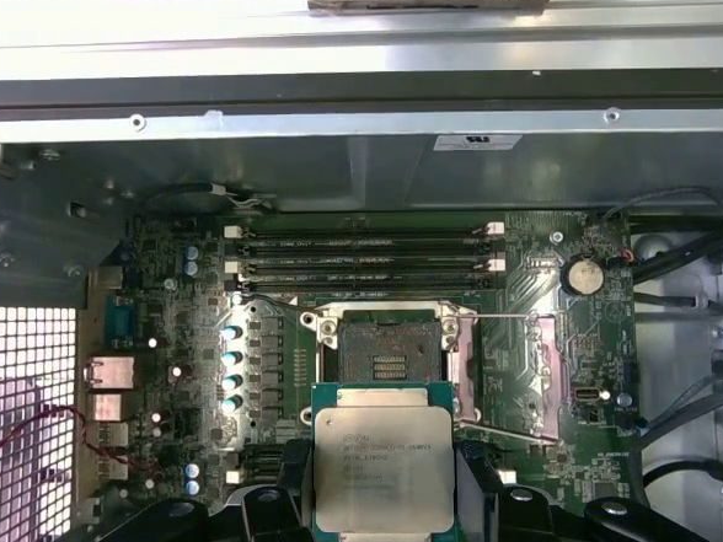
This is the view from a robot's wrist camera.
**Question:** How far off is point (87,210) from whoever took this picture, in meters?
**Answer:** It's about 0.211 m away.

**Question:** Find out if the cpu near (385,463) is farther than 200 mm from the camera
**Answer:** Nope.

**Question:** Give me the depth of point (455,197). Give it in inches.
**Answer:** It's about 10.4 in away.

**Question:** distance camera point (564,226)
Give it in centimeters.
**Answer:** About 28.8 cm.

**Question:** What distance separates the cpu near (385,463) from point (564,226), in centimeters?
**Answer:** That's roughly 19.7 cm.

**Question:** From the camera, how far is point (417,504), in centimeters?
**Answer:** The camera is 15.0 cm from point (417,504).

